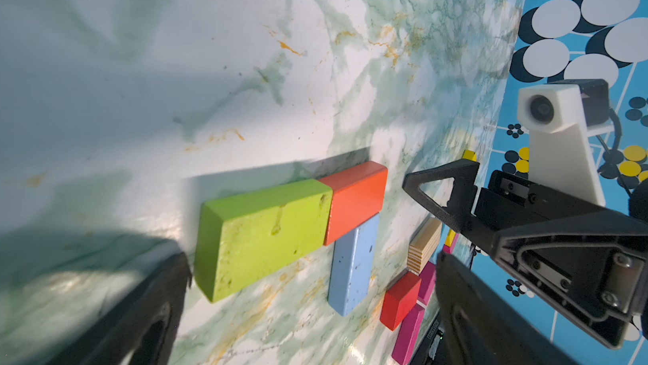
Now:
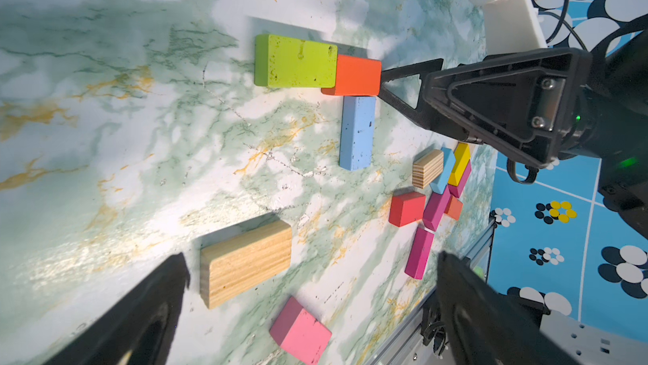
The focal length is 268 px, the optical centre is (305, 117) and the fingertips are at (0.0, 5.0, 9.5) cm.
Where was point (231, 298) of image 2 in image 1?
out of view
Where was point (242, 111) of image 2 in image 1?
[180, 329]
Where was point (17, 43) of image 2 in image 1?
out of view
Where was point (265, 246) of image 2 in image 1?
out of view
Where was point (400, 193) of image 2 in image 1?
[394, 283]
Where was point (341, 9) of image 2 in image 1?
[341, 109]
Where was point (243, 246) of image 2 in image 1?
out of view
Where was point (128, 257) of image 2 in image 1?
out of view
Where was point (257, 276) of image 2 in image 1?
out of view
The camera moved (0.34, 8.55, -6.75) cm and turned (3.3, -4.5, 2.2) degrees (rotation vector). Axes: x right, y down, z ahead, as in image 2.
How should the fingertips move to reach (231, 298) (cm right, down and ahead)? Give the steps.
In image 1: out of view, so can't triangulate
Estimated depth: about 18.1 cm
Right of the camera: about -5.0 cm
Down from the camera: about 11.5 cm
From the fingertips = (right, down, depth) - fingertips = (-5.0, 11.5, 18.1) - (0.0, 5.0, 9.5) = (-5.0, 6.5, 8.6) cm
Between the fingers? no
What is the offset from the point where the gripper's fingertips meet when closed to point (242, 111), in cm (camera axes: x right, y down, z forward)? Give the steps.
In image 1: (180, 329)
Lens distortion: small
With the camera's turn undone = (180, 329) rotated by (-3.3, 4.5, -2.2) degrees = (208, 352)
Disparity in y = 352 - 111 = 241 px
Pixels from centre = 352 - 117 = 235 px
Depth = (focal length * move down - pixels from centre * move ahead) / disparity = (268 * 8.55 - 235 * (-6.75)) / 241 = (2291.4 - (-1586.25)) / 241 = 3877.65 / 241 = 16.1 cm
Right of the camera = (x - centre x) * depth / focal length = (242 - 305) * 16.1 / 268 = -3.8 cm
Down from the camera = (y - centre y) * depth / focal length = (111 - 117) * 16.1 / 268 = -0.4 cm
From the fingertips = (right, down, depth) - fingertips = (-3.8, -0.4, 16.1) - (0.0, 5.0, 9.5) = (-3.8, -5.4, 6.6) cm
Between the fingers? no
